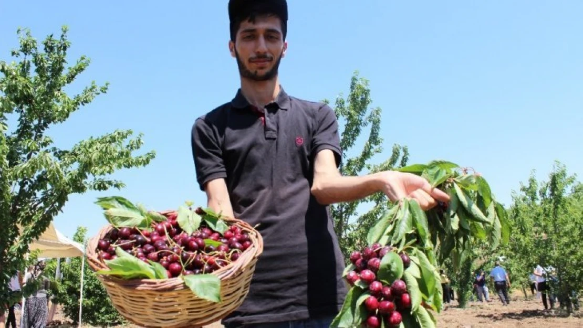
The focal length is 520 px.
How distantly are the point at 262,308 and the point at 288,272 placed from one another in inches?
7.2

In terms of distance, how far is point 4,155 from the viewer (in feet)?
29.0

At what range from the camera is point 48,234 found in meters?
12.6

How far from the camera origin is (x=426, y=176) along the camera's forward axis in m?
2.21

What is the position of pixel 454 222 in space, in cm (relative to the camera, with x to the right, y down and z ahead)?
(70, 25, 223)

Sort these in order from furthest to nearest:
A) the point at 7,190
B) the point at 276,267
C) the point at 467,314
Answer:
the point at 467,314 > the point at 7,190 > the point at 276,267

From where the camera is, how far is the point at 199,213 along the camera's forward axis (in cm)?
216

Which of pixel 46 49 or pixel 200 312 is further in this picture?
pixel 46 49

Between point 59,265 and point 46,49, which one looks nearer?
point 46,49

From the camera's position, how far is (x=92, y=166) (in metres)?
10.1

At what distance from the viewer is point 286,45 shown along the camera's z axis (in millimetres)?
2547

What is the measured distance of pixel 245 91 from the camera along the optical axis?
2.54m

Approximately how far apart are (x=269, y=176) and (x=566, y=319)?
15.3 m

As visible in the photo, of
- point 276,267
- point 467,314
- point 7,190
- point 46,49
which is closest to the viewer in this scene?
point 276,267

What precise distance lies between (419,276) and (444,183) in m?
0.66

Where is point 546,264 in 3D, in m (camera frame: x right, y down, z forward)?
(7.59, 3.00, 15.54)

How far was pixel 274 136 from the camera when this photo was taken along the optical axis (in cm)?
239

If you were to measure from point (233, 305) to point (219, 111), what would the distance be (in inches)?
40.4

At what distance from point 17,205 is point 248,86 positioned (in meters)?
9.05

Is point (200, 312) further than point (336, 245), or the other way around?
point (336, 245)

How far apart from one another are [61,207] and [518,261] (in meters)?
13.5

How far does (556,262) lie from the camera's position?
1534cm

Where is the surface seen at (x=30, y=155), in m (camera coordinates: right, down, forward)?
(-5.15, -0.18, 10.30)
